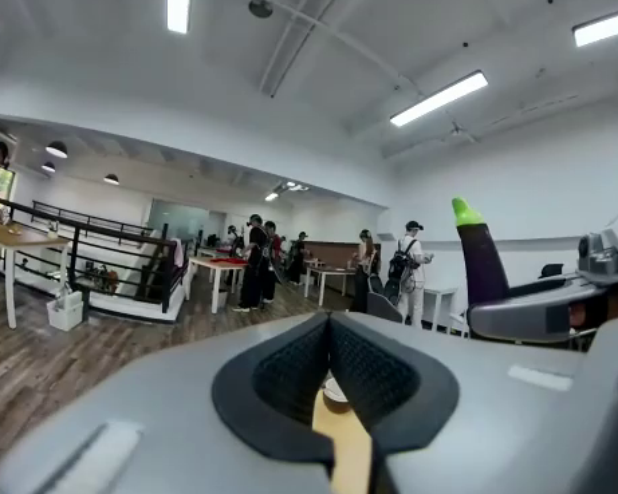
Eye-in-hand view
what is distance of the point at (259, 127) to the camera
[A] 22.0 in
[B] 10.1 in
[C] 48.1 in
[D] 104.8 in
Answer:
[D]
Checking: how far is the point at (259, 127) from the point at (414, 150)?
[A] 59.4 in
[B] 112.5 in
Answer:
[B]
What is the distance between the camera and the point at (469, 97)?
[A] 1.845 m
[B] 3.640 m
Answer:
[A]
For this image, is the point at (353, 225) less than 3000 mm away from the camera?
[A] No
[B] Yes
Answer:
[A]
